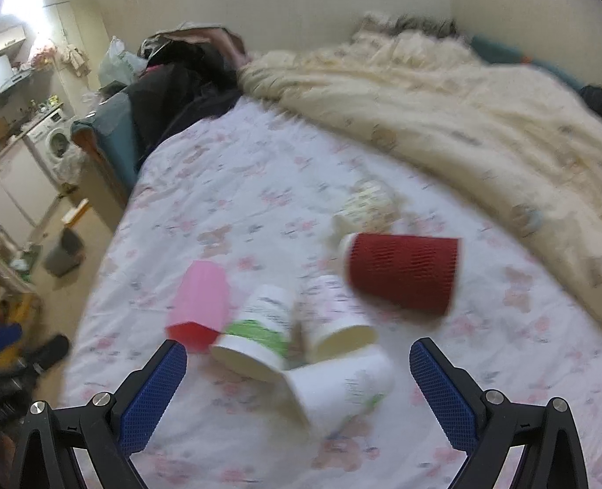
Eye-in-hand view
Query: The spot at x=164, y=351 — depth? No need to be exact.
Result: 9 cm
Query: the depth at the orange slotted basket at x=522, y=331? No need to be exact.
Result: no orange slotted basket in this image
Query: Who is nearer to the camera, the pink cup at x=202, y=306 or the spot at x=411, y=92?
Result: the pink cup at x=202, y=306
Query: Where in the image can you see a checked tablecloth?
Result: checked tablecloth not visible
